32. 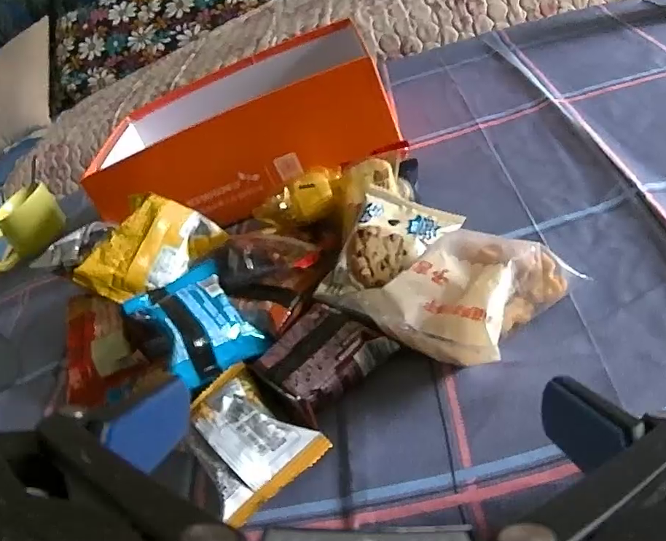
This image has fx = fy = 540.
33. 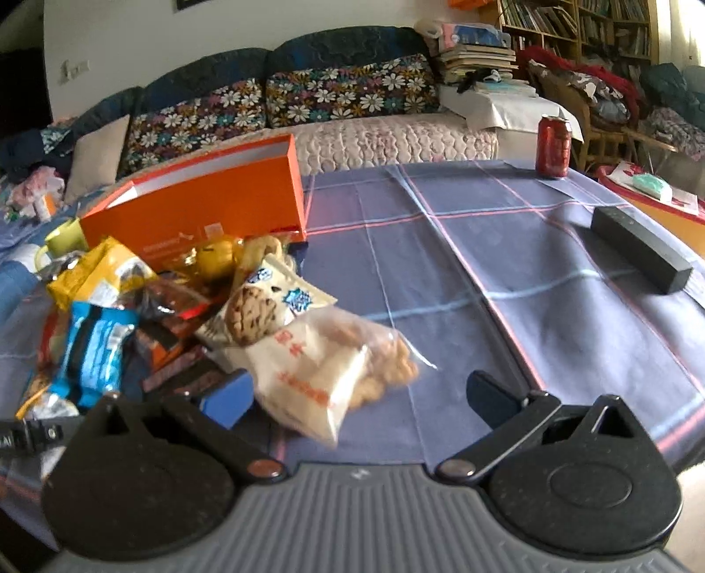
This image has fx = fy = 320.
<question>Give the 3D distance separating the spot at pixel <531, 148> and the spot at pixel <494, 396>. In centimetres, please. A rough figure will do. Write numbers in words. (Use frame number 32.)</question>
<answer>twenty-four centimetres</answer>
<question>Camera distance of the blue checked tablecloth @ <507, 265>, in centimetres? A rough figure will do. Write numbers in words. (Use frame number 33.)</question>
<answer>thirty centimetres</answer>
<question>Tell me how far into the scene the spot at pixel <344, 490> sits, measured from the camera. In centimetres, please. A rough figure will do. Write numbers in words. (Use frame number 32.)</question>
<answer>twenty-six centimetres</answer>
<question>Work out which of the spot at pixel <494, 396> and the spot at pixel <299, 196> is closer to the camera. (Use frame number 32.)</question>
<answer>the spot at pixel <494, 396></answer>
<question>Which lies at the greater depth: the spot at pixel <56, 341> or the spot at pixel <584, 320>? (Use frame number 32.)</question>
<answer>the spot at pixel <56, 341></answer>
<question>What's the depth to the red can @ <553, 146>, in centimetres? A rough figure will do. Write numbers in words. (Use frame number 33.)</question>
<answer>forty-seven centimetres</answer>
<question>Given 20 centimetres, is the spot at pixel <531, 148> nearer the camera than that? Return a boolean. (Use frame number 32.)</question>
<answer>false</answer>
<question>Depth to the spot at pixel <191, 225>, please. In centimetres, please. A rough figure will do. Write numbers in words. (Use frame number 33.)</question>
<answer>thirty-three centimetres</answer>
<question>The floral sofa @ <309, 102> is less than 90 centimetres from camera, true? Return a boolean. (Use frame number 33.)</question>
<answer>false</answer>
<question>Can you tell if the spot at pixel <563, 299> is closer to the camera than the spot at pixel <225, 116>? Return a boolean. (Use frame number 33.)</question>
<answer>true</answer>
